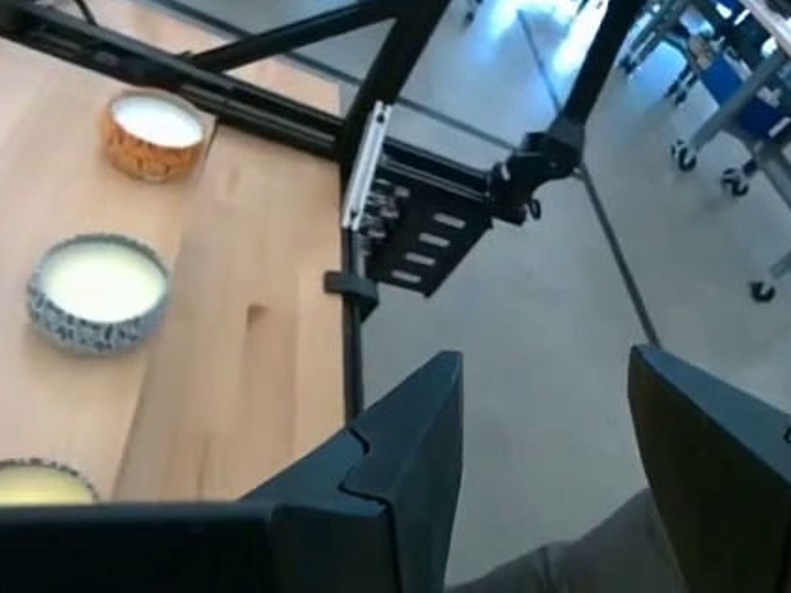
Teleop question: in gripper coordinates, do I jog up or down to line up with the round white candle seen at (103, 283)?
Down.

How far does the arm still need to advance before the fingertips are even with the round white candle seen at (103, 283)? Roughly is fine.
Roughly 0.19 m.

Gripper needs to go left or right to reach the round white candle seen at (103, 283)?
Left.

